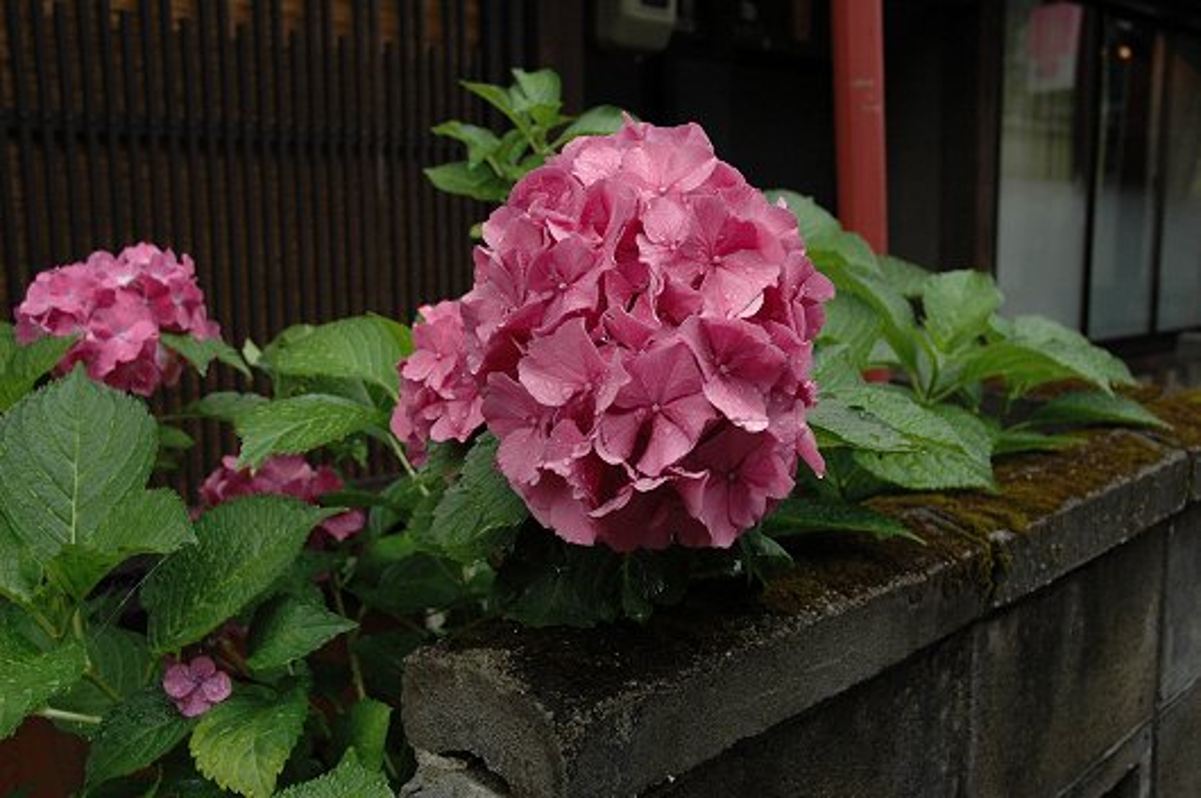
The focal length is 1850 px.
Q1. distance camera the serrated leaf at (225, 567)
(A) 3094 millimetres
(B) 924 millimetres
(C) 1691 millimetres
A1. B

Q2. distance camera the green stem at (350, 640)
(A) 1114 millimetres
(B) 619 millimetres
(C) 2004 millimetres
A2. A

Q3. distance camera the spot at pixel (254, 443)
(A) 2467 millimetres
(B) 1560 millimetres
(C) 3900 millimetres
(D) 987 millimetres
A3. D

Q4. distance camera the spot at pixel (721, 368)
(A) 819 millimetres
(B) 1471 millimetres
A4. A

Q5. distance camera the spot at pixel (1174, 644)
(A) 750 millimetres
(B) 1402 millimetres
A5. B

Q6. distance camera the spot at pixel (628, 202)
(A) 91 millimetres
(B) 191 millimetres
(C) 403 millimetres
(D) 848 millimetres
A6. D

